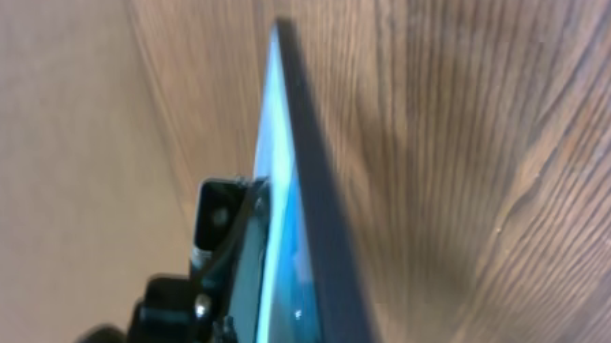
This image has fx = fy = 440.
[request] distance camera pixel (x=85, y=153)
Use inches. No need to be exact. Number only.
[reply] 18
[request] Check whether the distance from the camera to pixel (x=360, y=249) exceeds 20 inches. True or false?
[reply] false
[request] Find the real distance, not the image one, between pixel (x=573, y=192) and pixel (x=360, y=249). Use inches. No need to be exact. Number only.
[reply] 8
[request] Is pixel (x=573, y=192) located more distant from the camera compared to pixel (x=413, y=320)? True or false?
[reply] false
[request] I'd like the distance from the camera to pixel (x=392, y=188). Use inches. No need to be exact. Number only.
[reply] 14
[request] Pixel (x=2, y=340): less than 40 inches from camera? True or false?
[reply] true
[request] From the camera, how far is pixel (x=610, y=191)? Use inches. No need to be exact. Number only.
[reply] 10
